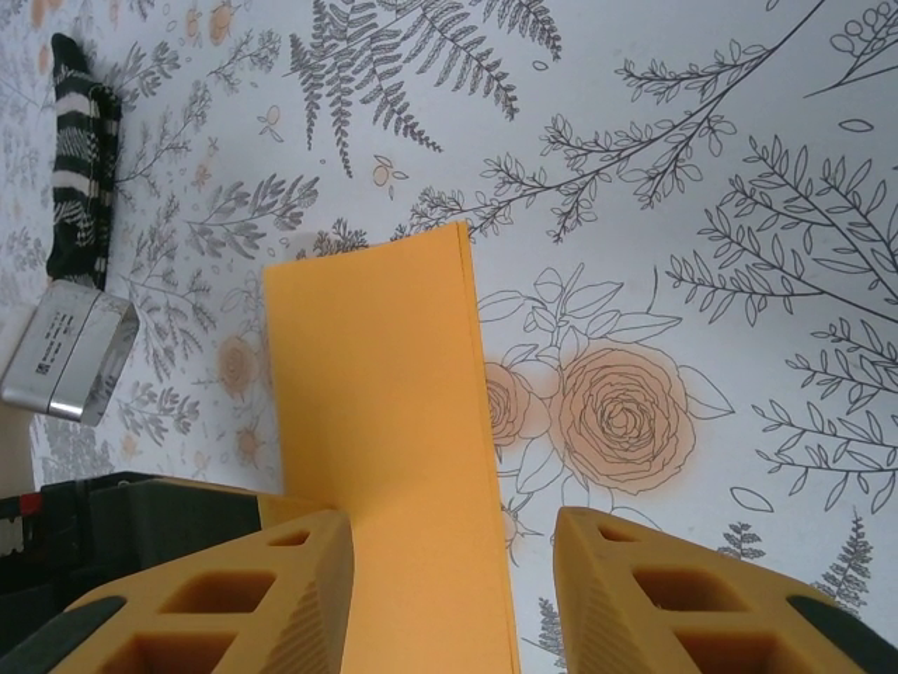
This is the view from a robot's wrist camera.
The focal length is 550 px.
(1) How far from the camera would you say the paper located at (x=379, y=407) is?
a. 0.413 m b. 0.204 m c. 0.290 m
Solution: b. 0.204 m
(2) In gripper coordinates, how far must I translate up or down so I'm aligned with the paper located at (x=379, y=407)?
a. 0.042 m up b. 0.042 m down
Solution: b. 0.042 m down
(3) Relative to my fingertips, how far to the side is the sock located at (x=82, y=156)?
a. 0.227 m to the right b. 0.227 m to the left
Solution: b. 0.227 m to the left
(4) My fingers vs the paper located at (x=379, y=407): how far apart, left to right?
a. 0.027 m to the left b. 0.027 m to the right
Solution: a. 0.027 m to the left
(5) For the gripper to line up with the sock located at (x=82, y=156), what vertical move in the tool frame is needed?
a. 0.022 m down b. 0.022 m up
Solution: b. 0.022 m up
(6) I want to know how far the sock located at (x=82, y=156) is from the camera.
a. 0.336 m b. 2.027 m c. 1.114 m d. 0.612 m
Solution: a. 0.336 m
